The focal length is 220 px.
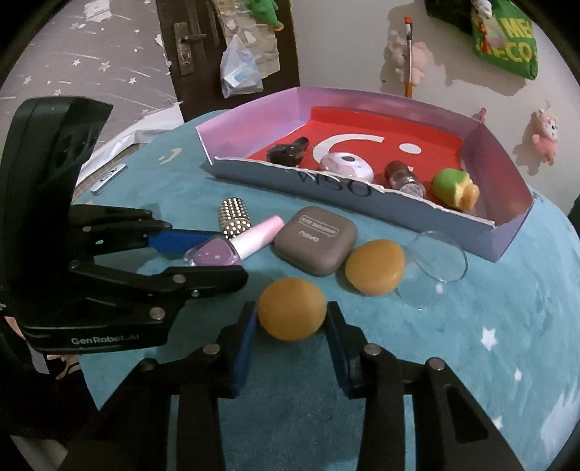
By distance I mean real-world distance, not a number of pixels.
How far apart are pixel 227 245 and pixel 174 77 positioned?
0.880 metres

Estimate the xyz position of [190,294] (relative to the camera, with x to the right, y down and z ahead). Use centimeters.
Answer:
(-5.4, 2.3, 11.0)

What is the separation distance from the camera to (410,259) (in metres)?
0.112

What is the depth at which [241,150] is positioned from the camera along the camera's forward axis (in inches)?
10.36

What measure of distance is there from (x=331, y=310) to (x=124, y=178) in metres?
0.447

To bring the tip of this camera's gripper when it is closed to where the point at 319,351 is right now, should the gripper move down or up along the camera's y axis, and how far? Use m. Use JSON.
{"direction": "down", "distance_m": 0.019}

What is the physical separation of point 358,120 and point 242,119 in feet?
0.594

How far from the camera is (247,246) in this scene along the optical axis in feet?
0.501

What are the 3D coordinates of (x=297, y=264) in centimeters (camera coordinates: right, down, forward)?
(0.4, 0.8, 14.6)

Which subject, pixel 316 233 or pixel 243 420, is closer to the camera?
pixel 243 420

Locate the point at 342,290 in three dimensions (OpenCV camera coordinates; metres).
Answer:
(0.033, 0.024, 0.138)

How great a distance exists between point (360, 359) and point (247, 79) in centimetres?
102.6

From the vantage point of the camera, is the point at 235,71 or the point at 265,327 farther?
the point at 235,71

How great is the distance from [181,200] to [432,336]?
10.63 inches

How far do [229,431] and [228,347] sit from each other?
0.058 metres

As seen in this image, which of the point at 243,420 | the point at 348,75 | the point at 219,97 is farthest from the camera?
the point at 348,75

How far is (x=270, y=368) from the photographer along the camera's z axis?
111 mm

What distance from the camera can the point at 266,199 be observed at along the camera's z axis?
0.207 meters

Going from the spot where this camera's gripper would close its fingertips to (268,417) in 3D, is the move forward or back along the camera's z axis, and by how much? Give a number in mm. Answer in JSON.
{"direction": "back", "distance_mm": 37}

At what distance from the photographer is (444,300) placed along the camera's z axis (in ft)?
0.395

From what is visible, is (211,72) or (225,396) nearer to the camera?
(225,396)

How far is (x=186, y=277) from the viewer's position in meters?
0.110

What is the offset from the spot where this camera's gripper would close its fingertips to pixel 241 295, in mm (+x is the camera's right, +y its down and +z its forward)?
(-33, -7, 14)

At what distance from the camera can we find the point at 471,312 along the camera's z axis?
0.109m

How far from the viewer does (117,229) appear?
118 mm

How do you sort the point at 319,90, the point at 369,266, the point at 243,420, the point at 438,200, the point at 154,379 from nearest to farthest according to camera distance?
1. the point at 154,379
2. the point at 243,420
3. the point at 369,266
4. the point at 438,200
5. the point at 319,90

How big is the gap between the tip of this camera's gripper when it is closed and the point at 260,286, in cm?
3.0
